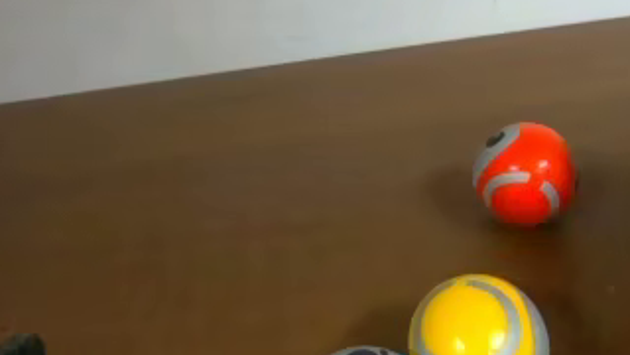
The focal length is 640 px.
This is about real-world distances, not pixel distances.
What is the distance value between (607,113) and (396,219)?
189 millimetres

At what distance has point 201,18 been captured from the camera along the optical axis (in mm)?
602

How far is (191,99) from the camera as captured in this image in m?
0.592

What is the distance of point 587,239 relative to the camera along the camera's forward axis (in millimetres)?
353

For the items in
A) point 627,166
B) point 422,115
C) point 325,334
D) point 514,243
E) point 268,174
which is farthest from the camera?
point 422,115

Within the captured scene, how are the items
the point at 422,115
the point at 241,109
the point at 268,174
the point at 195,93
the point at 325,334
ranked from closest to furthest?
1. the point at 325,334
2. the point at 268,174
3. the point at 422,115
4. the point at 241,109
5. the point at 195,93

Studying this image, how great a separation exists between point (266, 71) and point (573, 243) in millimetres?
354

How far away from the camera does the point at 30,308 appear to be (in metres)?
0.392

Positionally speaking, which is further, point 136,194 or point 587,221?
point 136,194

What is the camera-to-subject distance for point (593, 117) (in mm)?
453

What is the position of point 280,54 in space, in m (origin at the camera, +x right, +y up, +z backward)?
(-0.032, 0.120, -0.618)

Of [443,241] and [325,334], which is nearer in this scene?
[325,334]

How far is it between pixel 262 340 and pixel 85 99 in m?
0.386

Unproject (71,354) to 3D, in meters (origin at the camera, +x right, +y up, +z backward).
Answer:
(-0.128, -0.093, -0.356)

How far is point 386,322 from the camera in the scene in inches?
13.09

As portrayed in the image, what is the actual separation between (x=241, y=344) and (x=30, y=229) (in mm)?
207

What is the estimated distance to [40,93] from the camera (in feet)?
2.121

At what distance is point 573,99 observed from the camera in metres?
0.478

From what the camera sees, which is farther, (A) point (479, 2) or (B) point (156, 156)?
(A) point (479, 2)

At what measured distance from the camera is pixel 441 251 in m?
0.368

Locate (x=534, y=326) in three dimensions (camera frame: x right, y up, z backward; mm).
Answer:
(89, -60, -256)

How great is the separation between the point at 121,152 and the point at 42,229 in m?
0.097

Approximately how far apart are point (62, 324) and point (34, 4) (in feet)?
1.141
